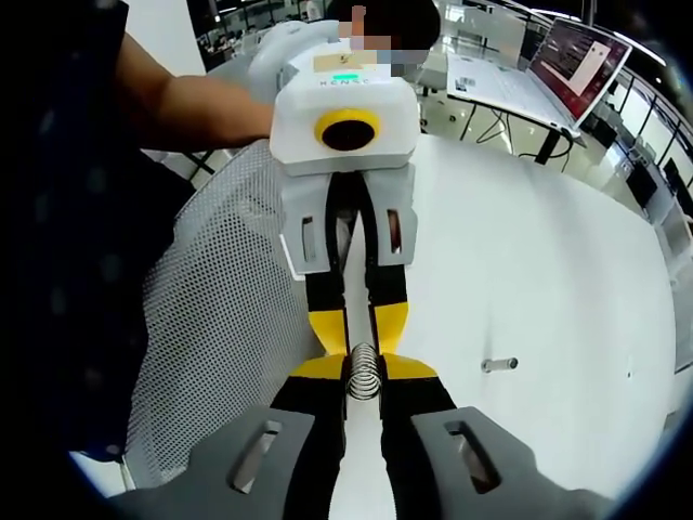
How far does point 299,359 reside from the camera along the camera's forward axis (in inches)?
9.83

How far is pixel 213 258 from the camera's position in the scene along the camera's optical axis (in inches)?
6.34

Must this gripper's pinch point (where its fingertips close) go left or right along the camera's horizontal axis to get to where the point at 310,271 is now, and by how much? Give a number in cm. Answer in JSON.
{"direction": "left", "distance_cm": 3.1}

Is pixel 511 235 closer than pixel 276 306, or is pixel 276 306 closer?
pixel 276 306

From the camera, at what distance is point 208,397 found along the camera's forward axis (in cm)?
14.6

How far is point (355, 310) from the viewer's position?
0.260m

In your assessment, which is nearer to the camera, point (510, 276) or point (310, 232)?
point (310, 232)

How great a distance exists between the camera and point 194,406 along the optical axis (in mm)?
130

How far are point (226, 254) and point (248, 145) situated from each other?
0.095 m

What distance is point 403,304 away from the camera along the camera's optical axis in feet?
0.442

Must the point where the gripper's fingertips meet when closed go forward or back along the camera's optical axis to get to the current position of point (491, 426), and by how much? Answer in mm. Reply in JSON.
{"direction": "back", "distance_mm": 82}

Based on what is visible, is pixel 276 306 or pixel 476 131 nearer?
pixel 276 306

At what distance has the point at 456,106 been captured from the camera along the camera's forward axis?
2.008 meters

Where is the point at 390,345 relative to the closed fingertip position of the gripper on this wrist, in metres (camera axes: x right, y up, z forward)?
(0.017, 0.007, 0.008)

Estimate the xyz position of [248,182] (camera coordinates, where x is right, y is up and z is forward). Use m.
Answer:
(-0.091, 0.062, 0.173)

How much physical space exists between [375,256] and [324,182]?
0.174 feet

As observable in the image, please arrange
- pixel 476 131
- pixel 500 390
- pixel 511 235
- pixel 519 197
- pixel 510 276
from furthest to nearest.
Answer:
pixel 476 131 > pixel 519 197 > pixel 511 235 > pixel 510 276 > pixel 500 390

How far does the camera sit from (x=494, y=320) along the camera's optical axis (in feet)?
0.789

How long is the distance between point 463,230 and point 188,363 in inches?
14.20

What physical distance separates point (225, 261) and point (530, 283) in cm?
36.8

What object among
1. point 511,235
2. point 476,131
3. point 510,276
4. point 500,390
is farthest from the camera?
point 476,131

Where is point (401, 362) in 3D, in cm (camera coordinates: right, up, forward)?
(2.1, -5.0, 9.8)

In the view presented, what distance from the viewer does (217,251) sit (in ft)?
0.536

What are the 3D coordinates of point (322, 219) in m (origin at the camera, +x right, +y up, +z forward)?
(-0.020, 0.021, 0.132)

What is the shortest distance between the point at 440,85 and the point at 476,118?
0.716 meters

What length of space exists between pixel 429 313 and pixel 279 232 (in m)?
0.187

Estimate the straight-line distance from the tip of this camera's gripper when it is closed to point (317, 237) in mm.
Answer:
77
